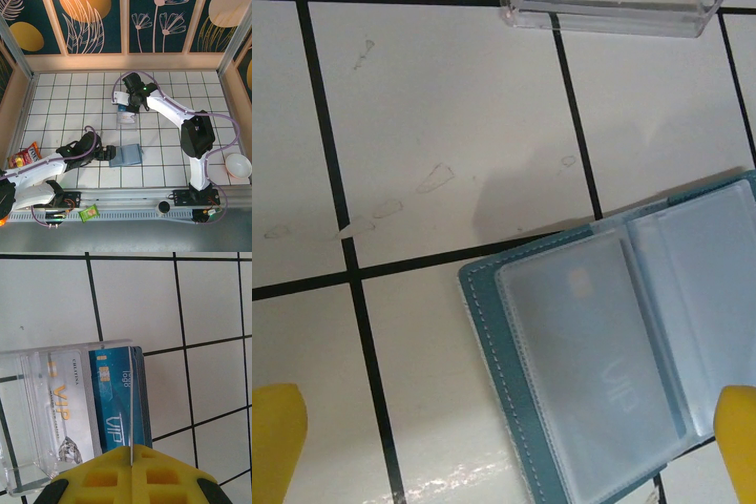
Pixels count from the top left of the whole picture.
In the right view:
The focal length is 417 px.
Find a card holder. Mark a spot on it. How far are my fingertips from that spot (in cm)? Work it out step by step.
Where the fingertips would meet: pixel (509, 405), depth ≈ 9.4 cm
Card holder: pixel (642, 336), depth ≈ 16.5 cm
Forward = object depth − fingertip depth = 16.5 − 9.4 = 7.1 cm
Right of the fingertips ≈ 5.4 cm
Down from the fingertips ≈ -0.2 cm
Distance = √(forward² + right² + down²) = √(7.1² + 5.4² + (-0.2)²) = 8.9 cm
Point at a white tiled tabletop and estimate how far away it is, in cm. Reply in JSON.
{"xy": [453, 105], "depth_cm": 15.9}
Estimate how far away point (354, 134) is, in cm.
14.5
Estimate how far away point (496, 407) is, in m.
0.15
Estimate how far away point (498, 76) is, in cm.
16.6
